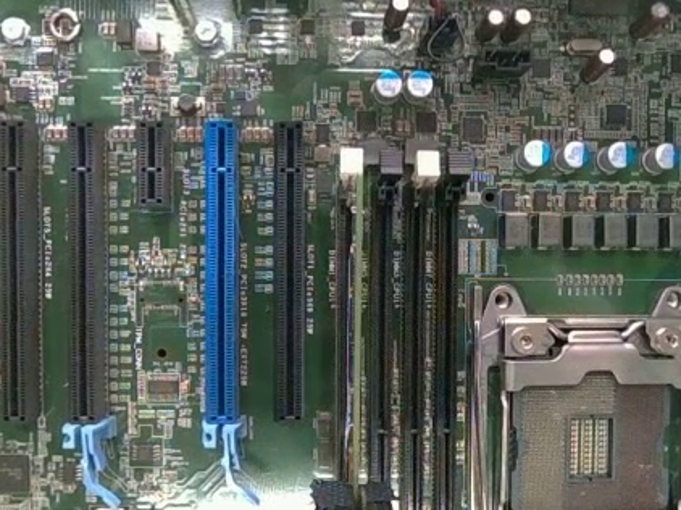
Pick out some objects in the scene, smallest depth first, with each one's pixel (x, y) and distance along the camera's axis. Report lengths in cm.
- cylindrical capacitor: [602, 62], 18.8 cm
- black PCI slot: [154, 144], 18.9 cm
- cylindrical capacitor: [657, 15], 18.9 cm
- black PCI slot: [86, 221], 19.0 cm
- cylindrical capacitor: [531, 157], 19.3 cm
- cylindrical capacitor: [660, 158], 19.4 cm
- black PCI slot: [289, 288], 19.6 cm

